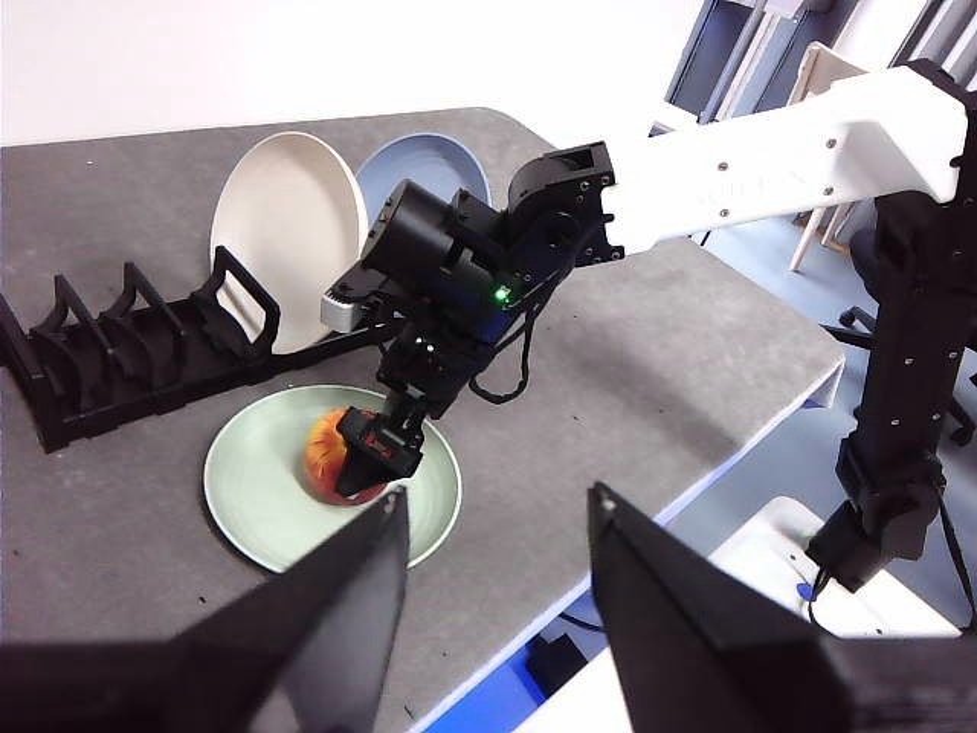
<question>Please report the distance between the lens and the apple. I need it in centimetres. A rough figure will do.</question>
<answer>Close to 52 centimetres.</answer>
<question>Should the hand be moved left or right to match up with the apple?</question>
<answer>Left.</answer>
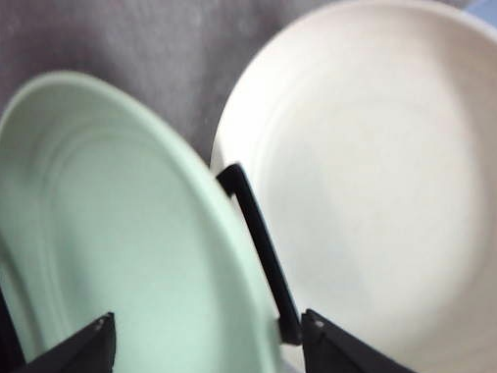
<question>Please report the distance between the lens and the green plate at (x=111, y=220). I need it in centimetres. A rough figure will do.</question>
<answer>Close to 20 centimetres.</answer>
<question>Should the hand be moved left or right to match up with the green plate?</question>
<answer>Left.</answer>
